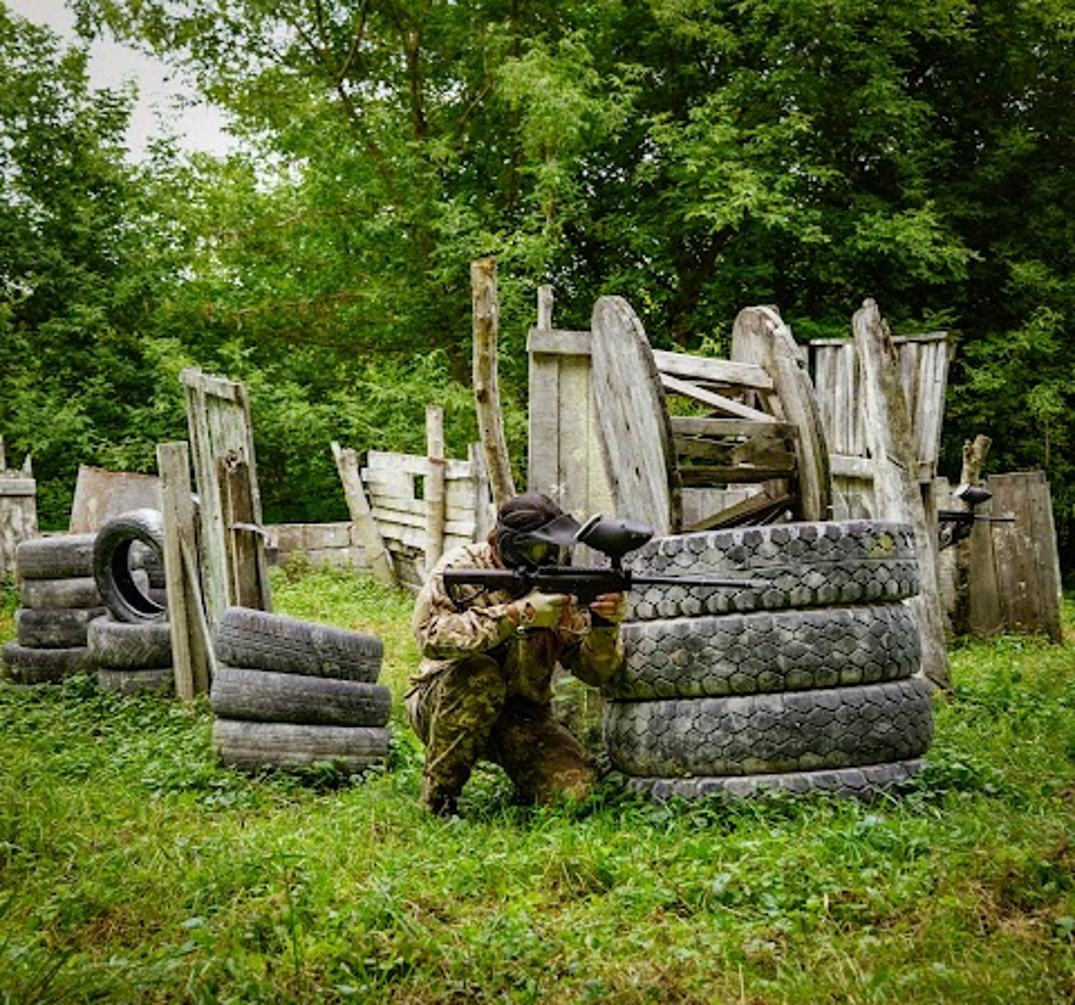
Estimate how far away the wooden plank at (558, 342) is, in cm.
687.5
